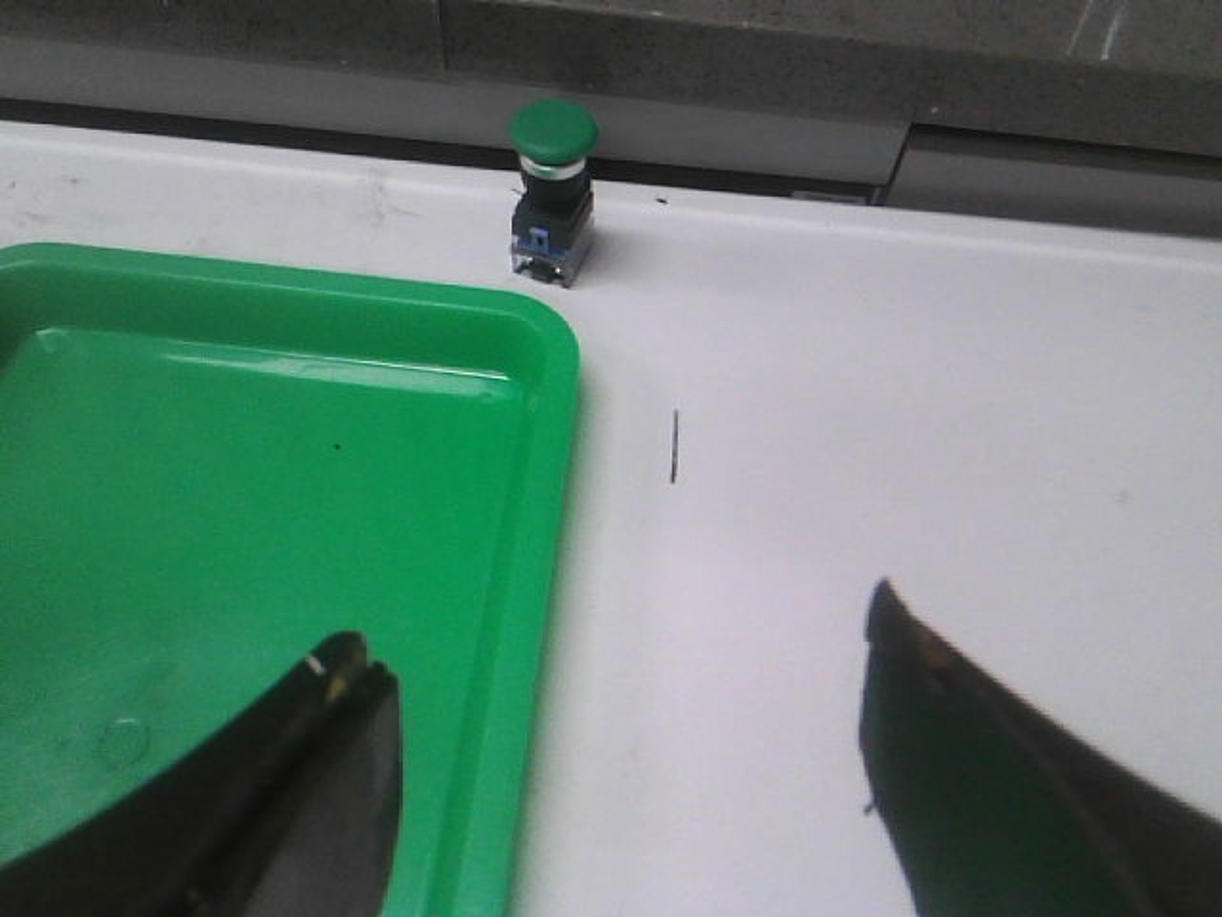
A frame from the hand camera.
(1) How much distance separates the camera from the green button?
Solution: approximately 39.6 cm
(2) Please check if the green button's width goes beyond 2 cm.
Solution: yes
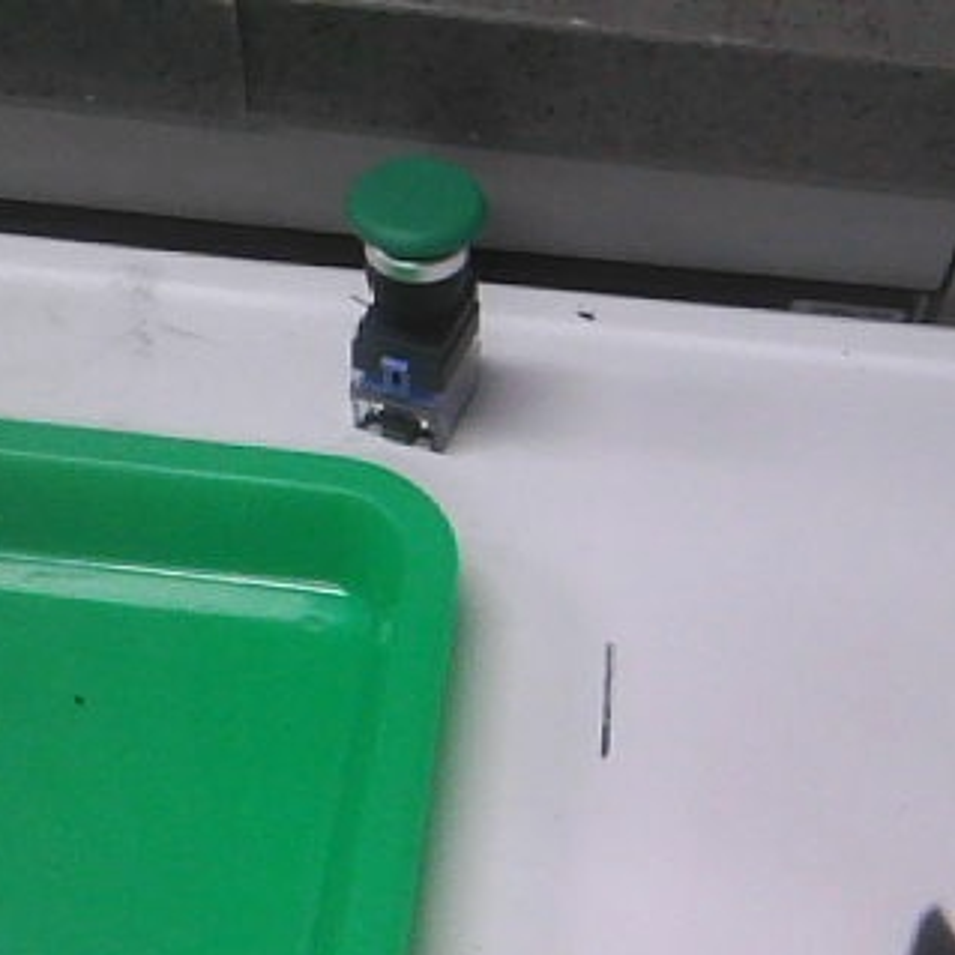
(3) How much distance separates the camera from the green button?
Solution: approximately 39.7 cm
